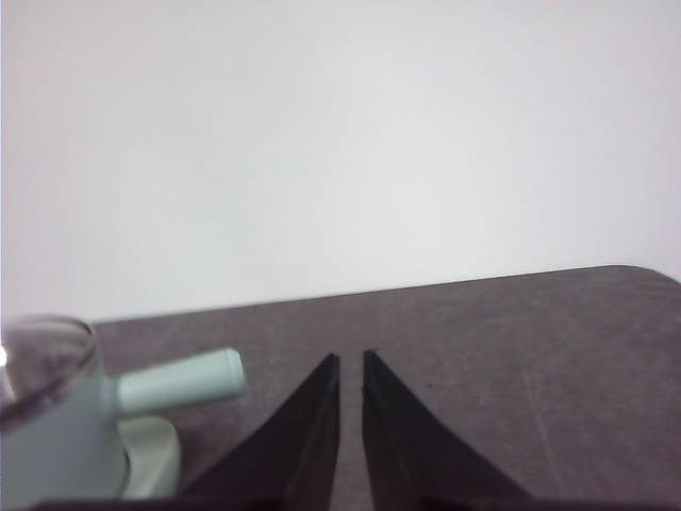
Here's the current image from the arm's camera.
gripper tip distance to the steamer at (53,431): 8.2 inches
